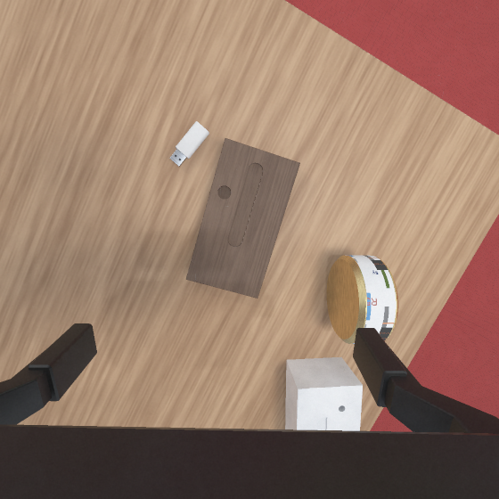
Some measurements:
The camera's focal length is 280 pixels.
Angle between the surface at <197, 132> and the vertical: 90°
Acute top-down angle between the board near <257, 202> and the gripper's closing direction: 74°
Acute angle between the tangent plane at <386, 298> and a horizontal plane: 19°
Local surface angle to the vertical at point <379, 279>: 49°
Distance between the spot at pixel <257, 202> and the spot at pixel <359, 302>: 13 centimetres
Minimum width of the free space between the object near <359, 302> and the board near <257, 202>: 7 centimetres
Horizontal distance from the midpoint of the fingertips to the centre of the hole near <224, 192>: 6 centimetres
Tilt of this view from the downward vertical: 10°
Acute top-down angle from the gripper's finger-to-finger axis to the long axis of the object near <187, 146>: 50°
